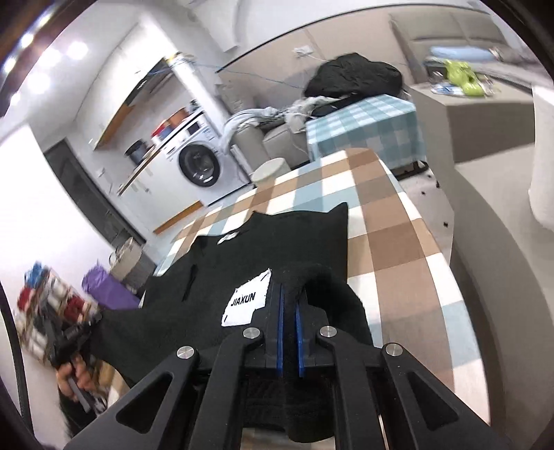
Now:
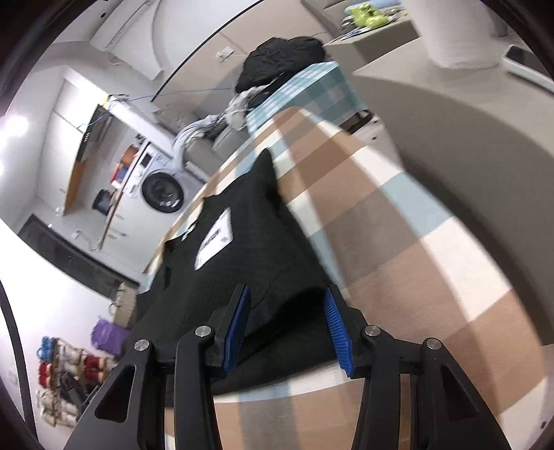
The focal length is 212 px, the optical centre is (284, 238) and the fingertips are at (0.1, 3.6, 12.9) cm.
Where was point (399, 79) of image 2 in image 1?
[494, 208]
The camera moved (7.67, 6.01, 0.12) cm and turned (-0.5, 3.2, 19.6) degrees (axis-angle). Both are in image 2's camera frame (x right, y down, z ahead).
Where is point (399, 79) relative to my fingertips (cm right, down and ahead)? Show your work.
In image 1: (494, 208)
Lens distortion: too large to triangulate
Depth by eye ≈ 14.3 cm
Right of the camera ≈ 11.5 cm
Down from the camera ≈ -15.9 cm
Offset = (right, down, depth) − fingertips = (11.5, -15.9, 14.3) − (0.1, 3.6, 12.9) = (11.4, -19.5, 1.4) cm
If I closed now, would that point be between the fingertips? no
